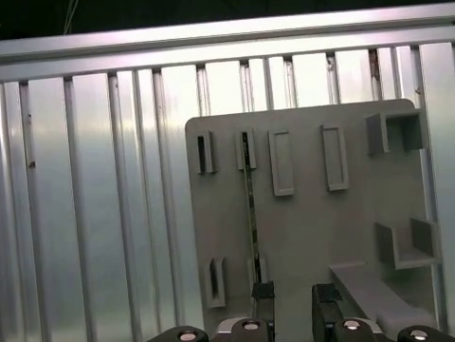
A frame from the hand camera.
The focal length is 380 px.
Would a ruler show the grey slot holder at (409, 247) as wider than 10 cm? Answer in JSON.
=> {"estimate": false}
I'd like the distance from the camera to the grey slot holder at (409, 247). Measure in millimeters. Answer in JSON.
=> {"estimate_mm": 331}
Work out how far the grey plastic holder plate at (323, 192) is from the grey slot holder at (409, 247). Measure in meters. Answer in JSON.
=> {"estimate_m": 0.091}
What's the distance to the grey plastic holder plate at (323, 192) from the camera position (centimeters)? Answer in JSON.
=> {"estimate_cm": 33.3}
